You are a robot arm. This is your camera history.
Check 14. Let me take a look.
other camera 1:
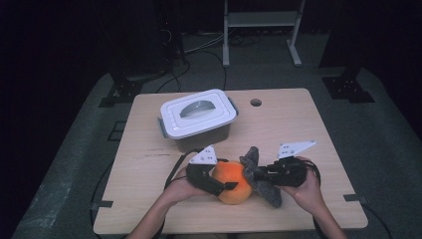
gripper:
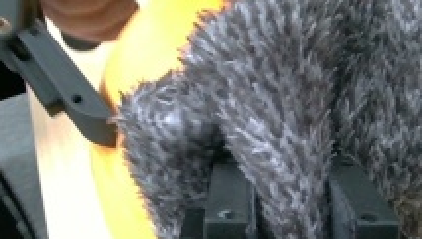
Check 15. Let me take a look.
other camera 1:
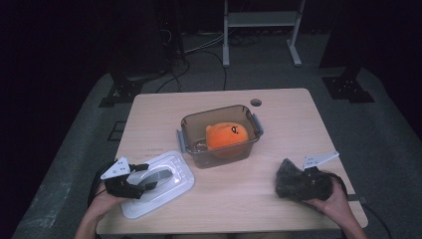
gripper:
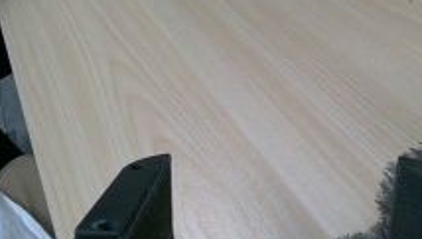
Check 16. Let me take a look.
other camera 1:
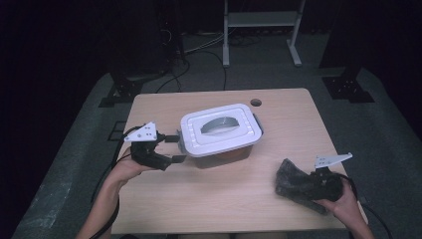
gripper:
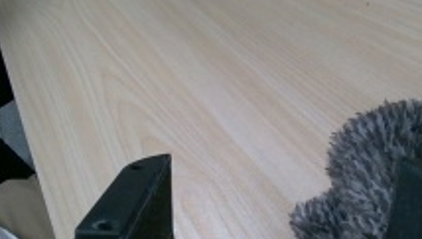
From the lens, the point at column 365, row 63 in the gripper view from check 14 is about 8.5 cm away.
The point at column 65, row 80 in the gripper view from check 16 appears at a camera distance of 32.6 cm.
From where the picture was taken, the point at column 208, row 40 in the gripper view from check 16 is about 27.2 cm away.
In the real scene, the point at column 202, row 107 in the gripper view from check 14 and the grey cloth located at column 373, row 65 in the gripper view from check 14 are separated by 3.5 cm, point to point.
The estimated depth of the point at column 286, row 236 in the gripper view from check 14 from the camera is 7.5 cm.
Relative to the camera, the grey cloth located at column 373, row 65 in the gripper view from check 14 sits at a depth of 8.5 cm.
